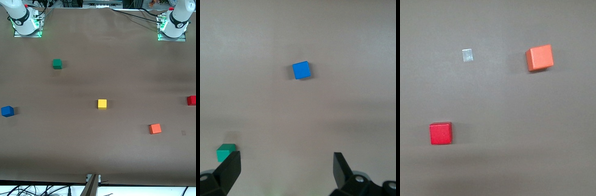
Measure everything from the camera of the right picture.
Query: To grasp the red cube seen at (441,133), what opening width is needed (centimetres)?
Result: approximately 5.5cm
